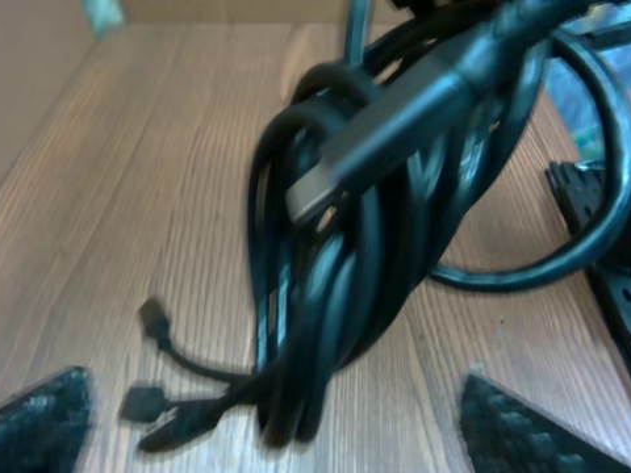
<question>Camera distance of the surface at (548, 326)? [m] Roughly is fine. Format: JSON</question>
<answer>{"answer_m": 0.46}</answer>
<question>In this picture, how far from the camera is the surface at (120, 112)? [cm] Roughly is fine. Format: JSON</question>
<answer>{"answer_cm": 66}</answer>
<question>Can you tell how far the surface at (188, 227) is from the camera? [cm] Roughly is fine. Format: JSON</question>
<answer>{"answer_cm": 52}</answer>
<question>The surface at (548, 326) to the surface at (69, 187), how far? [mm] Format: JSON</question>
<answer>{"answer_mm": 608}</answer>
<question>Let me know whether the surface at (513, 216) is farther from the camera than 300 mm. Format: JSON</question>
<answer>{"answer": true}</answer>
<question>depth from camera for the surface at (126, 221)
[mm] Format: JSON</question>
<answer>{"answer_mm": 526}</answer>
